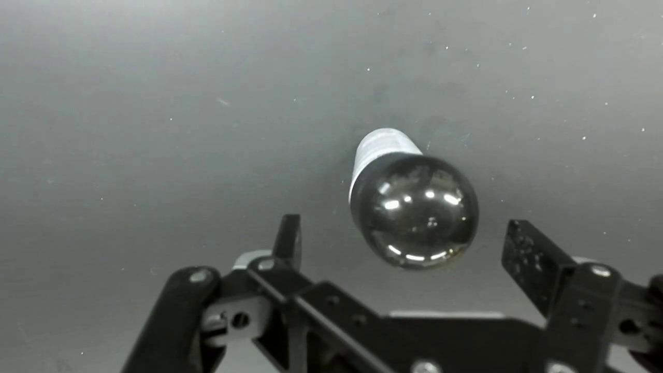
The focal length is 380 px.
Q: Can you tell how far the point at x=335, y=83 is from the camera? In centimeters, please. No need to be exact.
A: Estimated at 33 centimeters.
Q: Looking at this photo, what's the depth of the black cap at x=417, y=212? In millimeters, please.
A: Its depth is about 154 millimeters.
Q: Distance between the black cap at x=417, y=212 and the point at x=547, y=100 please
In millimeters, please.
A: The distance is about 231 millimeters.
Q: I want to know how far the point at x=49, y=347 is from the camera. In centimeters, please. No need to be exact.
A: Estimated at 43 centimeters.
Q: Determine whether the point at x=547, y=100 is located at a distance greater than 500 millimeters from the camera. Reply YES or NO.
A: NO
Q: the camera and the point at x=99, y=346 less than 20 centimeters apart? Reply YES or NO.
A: NO
